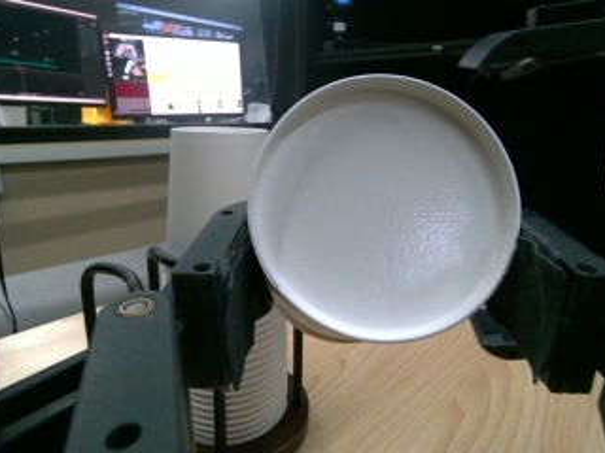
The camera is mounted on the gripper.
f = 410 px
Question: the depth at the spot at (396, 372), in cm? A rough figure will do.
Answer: 34 cm.

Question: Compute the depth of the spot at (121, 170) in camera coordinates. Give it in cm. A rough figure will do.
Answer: 148 cm.

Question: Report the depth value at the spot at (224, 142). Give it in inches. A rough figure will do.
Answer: 8 in.

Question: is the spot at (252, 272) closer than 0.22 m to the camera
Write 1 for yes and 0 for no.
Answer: 1

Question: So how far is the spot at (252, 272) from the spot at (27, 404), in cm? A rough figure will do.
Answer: 4 cm.

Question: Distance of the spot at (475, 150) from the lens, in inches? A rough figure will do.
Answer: 3 in.

